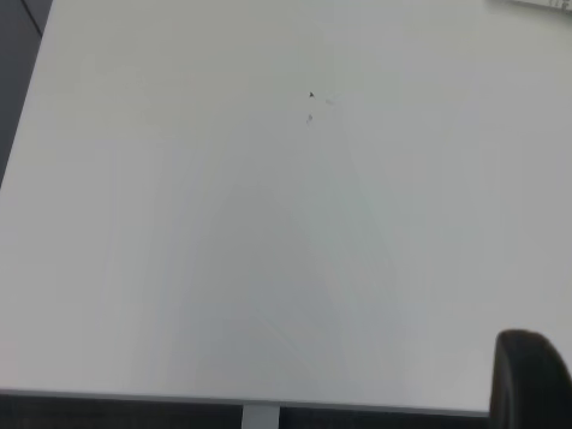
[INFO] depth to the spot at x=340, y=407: 18.6 in
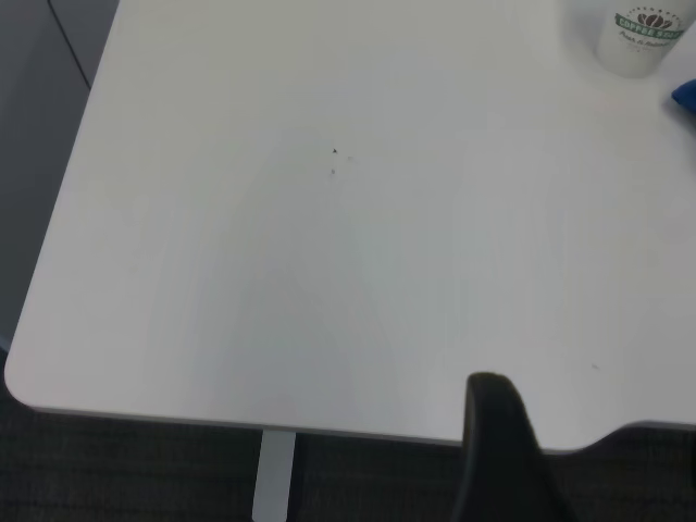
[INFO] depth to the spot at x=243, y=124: 22.6 in
